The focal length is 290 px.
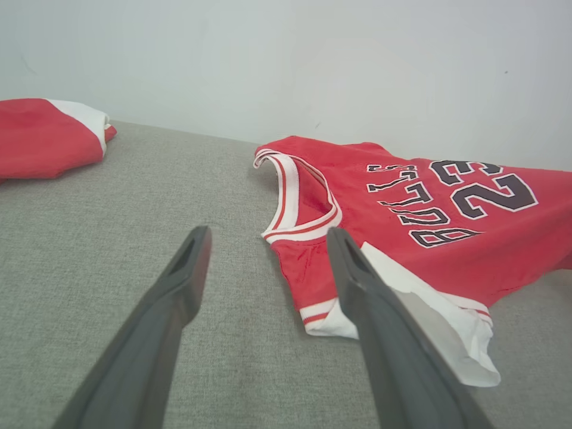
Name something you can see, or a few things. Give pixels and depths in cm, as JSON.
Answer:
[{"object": "jersey", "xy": [443, 215], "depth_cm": 30.7}]

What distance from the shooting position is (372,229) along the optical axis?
0.933 ft

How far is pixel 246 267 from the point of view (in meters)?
0.226

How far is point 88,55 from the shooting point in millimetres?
487

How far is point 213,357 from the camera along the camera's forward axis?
0.173 metres

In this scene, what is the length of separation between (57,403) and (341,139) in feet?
2.144

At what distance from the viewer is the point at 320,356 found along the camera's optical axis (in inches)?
7.61

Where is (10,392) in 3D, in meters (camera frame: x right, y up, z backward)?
(-0.140, -0.091, -0.132)

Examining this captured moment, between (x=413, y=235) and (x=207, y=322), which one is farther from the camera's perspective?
(x=413, y=235)

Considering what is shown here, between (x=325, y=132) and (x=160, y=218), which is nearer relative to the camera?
(x=160, y=218)

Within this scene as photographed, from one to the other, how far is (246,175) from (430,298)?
217 mm

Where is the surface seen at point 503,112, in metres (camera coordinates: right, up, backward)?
(0.517, 0.242, -0.725)

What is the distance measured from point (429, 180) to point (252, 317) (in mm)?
256

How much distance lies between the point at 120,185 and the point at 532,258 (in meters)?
0.398

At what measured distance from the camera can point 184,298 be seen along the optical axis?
0.251 ft

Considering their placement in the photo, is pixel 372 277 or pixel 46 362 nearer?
pixel 372 277

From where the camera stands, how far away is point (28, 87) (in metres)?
0.495

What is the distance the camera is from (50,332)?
15.6cm
